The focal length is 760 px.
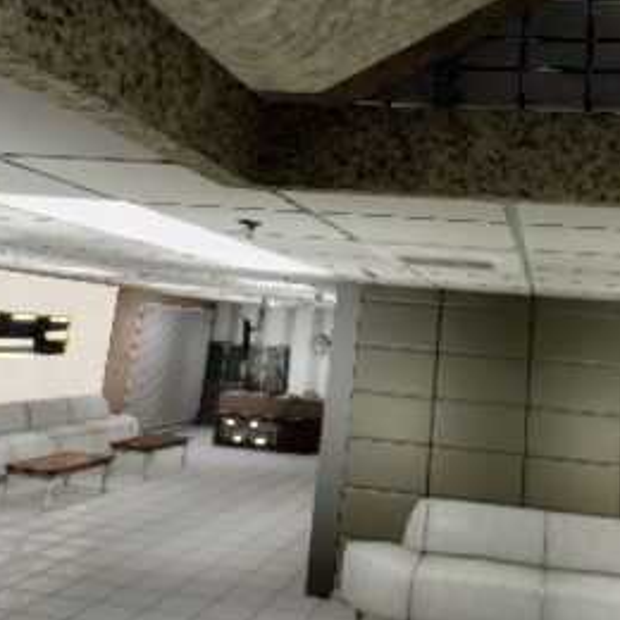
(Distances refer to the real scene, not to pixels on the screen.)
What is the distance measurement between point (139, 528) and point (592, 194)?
32.5 ft

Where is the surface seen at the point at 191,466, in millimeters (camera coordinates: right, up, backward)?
(-2090, -2800, -15952)

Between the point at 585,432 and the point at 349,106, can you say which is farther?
the point at 585,432

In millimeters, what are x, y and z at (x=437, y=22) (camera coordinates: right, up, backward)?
(416, 937, -2332)

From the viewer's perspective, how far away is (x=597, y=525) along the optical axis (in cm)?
783

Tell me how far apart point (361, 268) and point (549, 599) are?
11.4ft

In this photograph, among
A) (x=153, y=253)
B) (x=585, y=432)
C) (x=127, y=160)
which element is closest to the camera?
(x=127, y=160)

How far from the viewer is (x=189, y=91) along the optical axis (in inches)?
85.3

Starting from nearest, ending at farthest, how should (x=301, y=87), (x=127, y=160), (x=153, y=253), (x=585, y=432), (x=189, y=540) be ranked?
(x=301, y=87)
(x=127, y=160)
(x=153, y=253)
(x=585, y=432)
(x=189, y=540)

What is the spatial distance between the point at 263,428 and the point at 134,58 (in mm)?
16616

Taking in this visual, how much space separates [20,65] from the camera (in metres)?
1.60

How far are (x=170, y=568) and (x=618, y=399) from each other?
17.5 feet

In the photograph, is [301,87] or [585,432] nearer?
[301,87]

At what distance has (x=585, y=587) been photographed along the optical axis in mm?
7300

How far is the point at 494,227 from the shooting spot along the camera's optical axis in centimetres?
367

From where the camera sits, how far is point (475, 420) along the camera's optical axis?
8.38 metres

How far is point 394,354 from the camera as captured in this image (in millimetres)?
8679

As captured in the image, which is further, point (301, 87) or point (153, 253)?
point (153, 253)

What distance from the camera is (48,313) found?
1541 cm

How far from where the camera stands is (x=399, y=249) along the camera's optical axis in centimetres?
469

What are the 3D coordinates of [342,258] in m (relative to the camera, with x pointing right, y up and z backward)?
(0.28, 0.44, -6.08)

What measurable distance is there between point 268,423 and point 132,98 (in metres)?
16.5

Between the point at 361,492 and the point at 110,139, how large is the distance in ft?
22.0
